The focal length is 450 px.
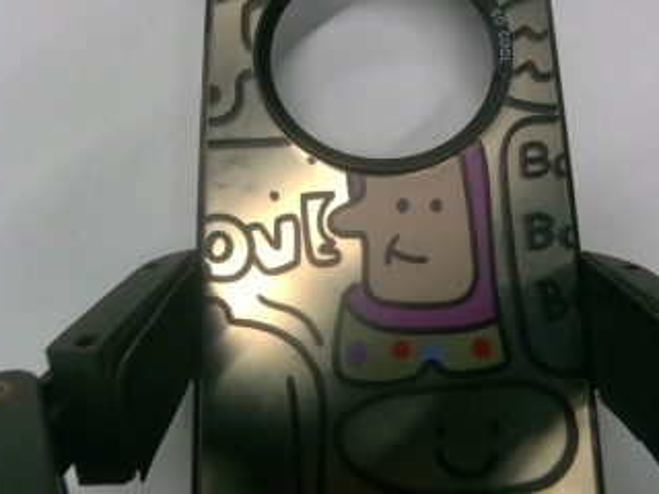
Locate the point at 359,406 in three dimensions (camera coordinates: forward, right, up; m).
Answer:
(0.078, 0.005, -0.028)

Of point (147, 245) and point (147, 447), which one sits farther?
point (147, 245)

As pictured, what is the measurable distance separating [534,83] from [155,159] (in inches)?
3.69

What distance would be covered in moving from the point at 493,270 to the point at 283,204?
0.04m

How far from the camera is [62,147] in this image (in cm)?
12.1

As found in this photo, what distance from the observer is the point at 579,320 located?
3.11 inches

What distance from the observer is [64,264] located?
0.385ft

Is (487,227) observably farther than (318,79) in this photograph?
No

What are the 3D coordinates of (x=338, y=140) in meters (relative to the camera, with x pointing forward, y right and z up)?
(0.121, 0.003, 0.029)

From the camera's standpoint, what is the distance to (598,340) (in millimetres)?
77

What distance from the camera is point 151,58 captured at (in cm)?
12.4

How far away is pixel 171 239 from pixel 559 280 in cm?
9.1

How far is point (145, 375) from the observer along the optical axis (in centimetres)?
6.7

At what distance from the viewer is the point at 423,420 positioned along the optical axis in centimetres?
7.7

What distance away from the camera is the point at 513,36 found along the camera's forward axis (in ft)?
0.29

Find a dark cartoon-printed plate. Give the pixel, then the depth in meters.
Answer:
[390, 307], 0.081 meters
